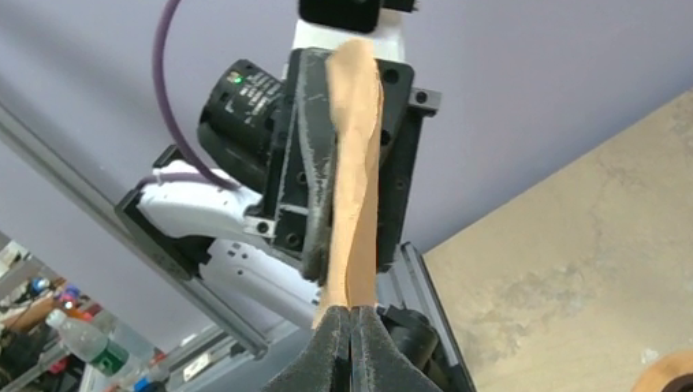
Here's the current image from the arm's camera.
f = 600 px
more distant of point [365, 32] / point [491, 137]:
Point [491, 137]
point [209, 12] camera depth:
723 mm
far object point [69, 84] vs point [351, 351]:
Point [69, 84]
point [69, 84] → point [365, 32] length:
558 mm
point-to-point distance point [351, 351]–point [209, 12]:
680 mm
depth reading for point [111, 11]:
709 mm
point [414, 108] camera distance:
302 mm
